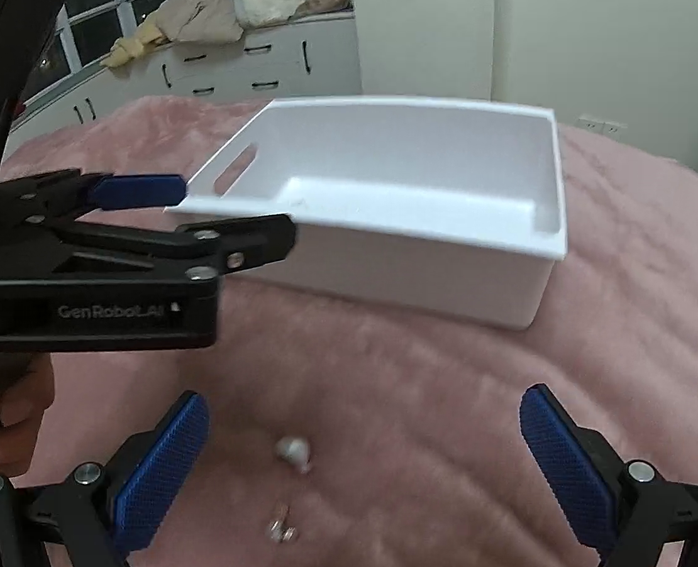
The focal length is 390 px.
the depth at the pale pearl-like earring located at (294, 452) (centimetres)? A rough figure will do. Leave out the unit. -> 23
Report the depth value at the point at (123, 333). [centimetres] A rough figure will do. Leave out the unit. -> 8
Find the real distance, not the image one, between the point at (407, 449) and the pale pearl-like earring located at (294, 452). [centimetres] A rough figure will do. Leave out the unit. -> 7
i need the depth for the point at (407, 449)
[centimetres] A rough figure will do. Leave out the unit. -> 22
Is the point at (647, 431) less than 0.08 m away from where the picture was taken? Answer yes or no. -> No
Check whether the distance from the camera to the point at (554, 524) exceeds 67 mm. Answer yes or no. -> Yes
